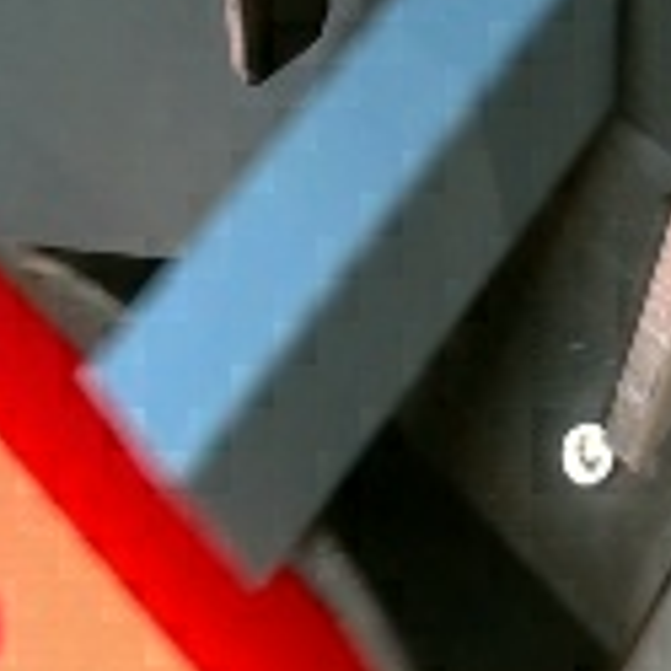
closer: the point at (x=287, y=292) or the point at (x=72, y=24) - The point at (x=287, y=292)
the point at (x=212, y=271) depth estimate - 12.9 cm
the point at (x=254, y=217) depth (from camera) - 13.2 cm
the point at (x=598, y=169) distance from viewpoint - 17.1 cm
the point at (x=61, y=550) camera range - 20.8 cm
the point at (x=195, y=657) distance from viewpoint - 18.5 cm
